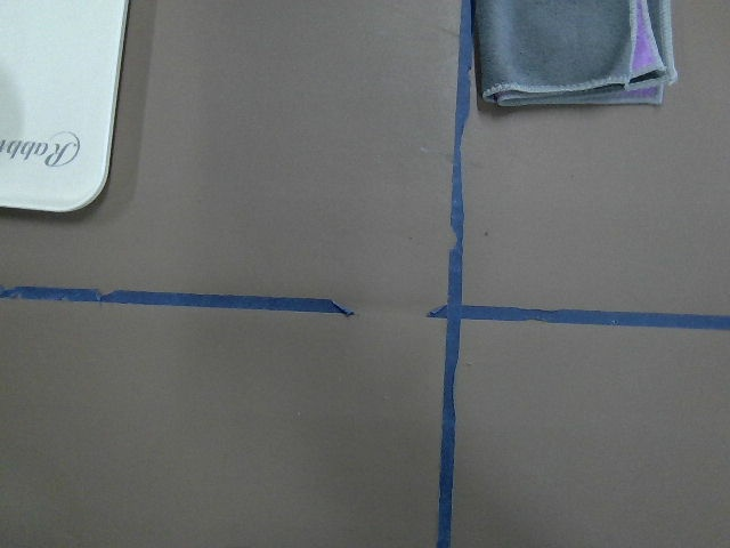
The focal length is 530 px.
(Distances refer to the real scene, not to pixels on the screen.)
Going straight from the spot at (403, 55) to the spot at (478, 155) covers 9.5cm.
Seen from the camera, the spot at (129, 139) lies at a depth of 40.8cm.
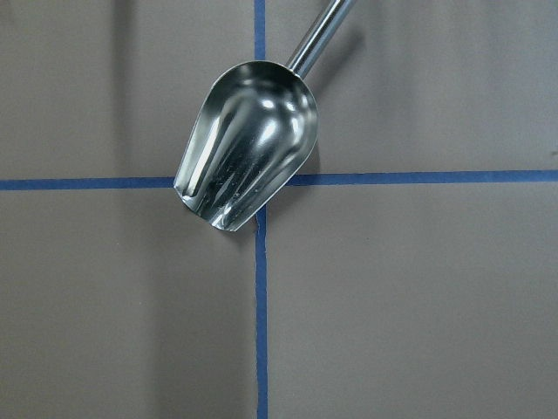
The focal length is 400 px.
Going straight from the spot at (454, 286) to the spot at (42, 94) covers 41.9cm.
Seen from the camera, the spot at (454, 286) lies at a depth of 35.6cm.
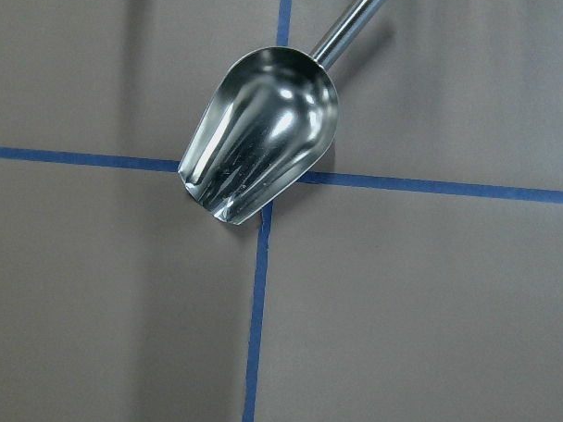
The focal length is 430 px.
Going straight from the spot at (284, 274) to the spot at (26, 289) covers 22.9cm.
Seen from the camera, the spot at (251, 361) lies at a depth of 36.7cm.
